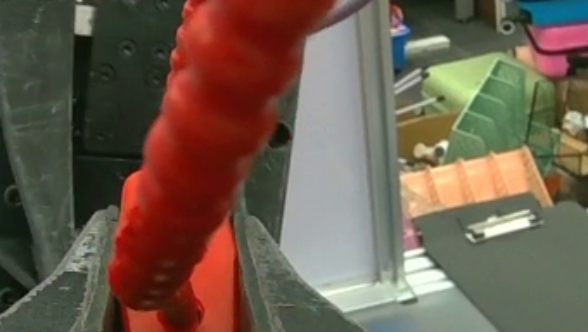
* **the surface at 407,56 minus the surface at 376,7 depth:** 113.5 in
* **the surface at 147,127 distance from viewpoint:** 8.6 in
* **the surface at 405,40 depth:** 145.1 in
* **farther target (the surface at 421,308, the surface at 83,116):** the surface at 421,308
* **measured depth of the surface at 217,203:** 3.0 in
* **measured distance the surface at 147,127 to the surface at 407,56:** 139.1 in
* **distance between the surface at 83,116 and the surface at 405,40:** 140.6 in
